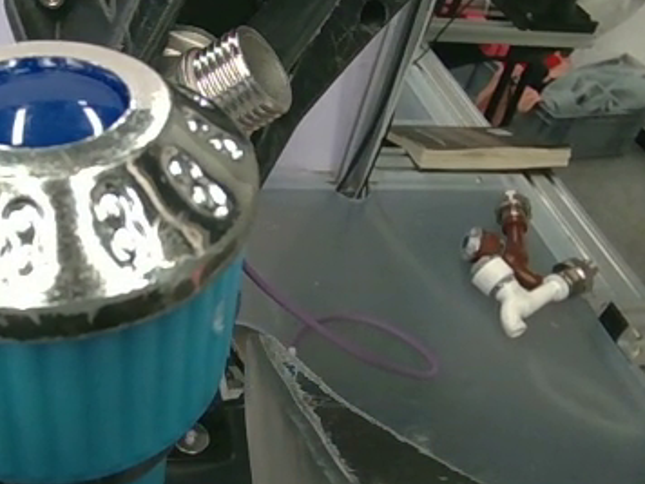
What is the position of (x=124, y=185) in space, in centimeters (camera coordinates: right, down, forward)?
(-1.9, -0.5, 7.3)

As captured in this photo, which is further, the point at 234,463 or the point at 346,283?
the point at 346,283

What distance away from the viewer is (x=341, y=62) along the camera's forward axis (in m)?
0.208

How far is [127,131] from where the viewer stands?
7.7 cm

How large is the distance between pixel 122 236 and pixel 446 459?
0.666 meters

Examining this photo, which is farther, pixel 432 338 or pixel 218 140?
pixel 432 338

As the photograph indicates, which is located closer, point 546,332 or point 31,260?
point 31,260

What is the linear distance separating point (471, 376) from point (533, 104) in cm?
193.2

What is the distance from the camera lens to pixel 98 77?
8.5cm

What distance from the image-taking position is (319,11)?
196 mm

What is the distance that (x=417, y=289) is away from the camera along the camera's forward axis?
2.815ft

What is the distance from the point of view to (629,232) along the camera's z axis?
2.489 m

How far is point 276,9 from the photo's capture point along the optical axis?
0.207 meters

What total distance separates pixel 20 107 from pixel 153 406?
0.115 feet

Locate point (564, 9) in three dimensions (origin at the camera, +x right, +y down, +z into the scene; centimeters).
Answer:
(40.4, -39.9, 146.3)

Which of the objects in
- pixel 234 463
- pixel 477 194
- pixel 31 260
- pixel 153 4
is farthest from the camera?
pixel 477 194

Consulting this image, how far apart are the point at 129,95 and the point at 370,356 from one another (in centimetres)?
69.8

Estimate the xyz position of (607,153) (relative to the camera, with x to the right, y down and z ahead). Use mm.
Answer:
(913, -290, 2813)

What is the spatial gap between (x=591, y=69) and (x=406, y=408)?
2.288m

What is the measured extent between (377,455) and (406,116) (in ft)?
3.602

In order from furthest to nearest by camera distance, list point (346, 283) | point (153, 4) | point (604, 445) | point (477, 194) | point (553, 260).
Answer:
1. point (477, 194)
2. point (553, 260)
3. point (346, 283)
4. point (604, 445)
5. point (153, 4)

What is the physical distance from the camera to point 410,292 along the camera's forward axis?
33.40 inches

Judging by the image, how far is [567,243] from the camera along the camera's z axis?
95.7 centimetres
